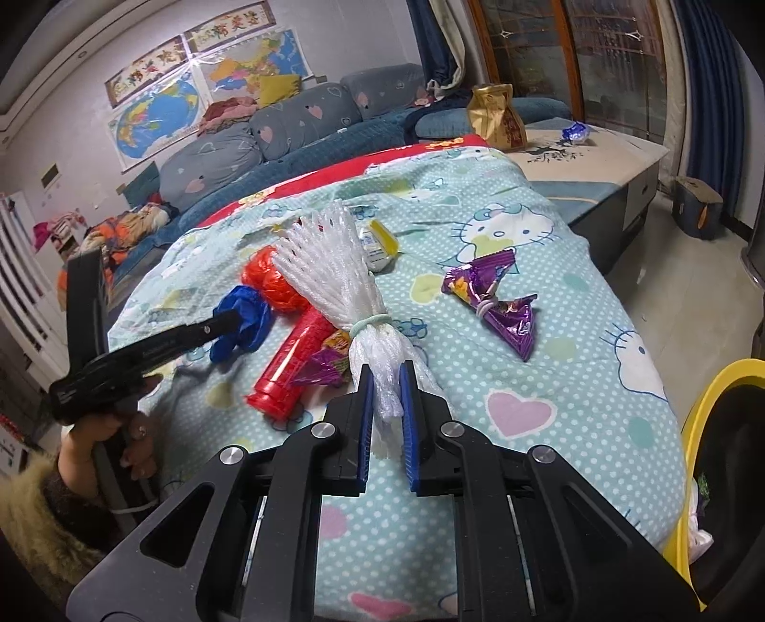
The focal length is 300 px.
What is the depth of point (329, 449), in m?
0.07
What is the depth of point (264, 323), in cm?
25.4
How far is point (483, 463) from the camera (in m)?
0.06
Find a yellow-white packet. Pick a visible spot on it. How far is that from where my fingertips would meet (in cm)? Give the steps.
Where the fingertips would meet: at (385, 386), depth ~ 12.9 cm
Yellow-white packet: at (379, 245), depth ~ 26.4 cm
Ahead = object depth - fingertip depth = 26.4 - 12.9 = 13.5 cm
Right of the fingertips ~ -0.4 cm
Down from the fingertips ~ -9.0 cm
Distance = sqrt(ahead**2 + right**2 + down**2) = sqrt(13.5**2 + (-0.4)**2 + (-9.0)**2) = 16.2 cm
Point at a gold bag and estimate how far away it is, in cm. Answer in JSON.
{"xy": [497, 116], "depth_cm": 77.5}
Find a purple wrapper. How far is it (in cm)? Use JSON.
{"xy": [511, 325], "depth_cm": 16.9}
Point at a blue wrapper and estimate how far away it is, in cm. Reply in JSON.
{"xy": [576, 131], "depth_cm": 79.6}
